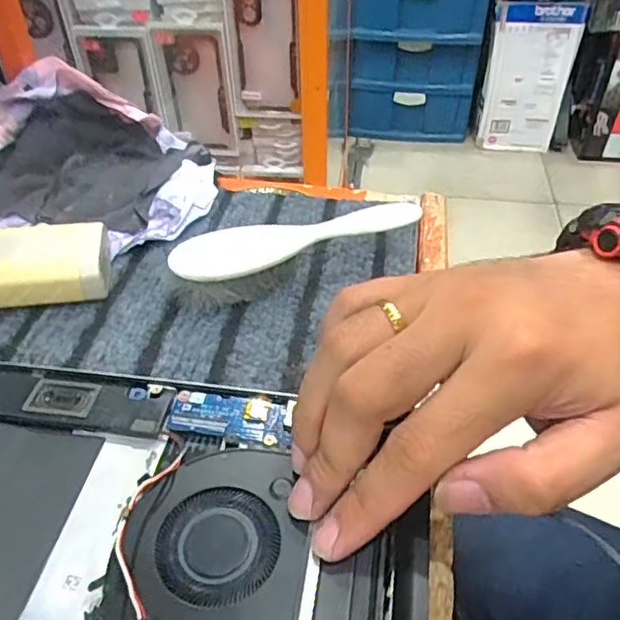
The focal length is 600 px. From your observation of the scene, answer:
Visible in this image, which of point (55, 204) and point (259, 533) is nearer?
point (259, 533)

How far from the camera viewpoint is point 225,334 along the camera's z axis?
1.006ft

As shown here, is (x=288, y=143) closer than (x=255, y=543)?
No

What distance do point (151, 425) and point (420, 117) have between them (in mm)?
2029

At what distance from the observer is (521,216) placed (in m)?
1.83

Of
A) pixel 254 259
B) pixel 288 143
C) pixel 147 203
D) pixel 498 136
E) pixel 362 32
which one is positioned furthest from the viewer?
pixel 498 136

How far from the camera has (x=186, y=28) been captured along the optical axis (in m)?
0.80

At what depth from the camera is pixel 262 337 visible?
30.6 cm

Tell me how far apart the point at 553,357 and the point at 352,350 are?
64 mm

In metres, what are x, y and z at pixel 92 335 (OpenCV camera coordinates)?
(-0.112, 0.013, 0.309)

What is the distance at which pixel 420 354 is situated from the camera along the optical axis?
193mm

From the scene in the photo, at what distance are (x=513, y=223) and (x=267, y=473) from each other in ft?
5.76

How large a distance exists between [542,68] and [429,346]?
1989mm

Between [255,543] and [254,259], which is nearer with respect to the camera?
[255,543]

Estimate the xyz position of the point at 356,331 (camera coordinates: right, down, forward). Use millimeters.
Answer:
(16, 7, 209)

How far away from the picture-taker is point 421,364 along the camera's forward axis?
0.633ft

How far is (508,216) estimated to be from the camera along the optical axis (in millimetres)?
1840

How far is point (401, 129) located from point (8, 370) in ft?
6.63

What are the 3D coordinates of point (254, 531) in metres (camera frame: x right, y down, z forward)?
(-0.020, 0.079, 0.214)

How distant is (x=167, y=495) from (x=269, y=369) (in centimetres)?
8.5

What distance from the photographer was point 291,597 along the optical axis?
19.7 centimetres

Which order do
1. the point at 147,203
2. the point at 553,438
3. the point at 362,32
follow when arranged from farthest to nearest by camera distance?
the point at 362,32 > the point at 147,203 > the point at 553,438

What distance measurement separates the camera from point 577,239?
262 millimetres
